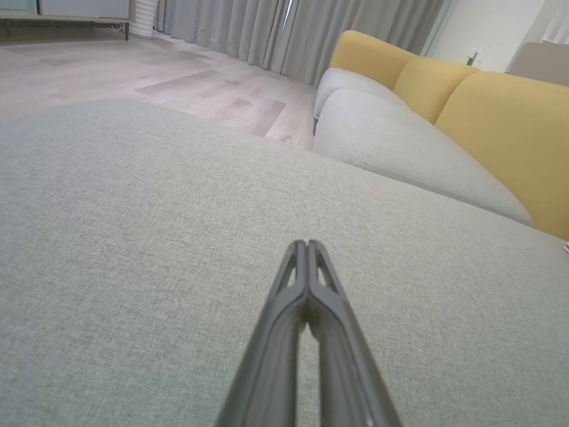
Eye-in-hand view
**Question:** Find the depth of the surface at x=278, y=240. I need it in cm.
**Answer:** 24.6 centimetres

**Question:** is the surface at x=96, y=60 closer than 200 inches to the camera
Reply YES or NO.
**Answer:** YES

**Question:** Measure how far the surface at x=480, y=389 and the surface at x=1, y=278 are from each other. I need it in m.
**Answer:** 0.309 metres

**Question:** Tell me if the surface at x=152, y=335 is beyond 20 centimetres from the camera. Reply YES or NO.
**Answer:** NO

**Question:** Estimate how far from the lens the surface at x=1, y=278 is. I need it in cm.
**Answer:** 16.6 centimetres

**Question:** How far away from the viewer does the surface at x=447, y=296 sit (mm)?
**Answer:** 242 millimetres

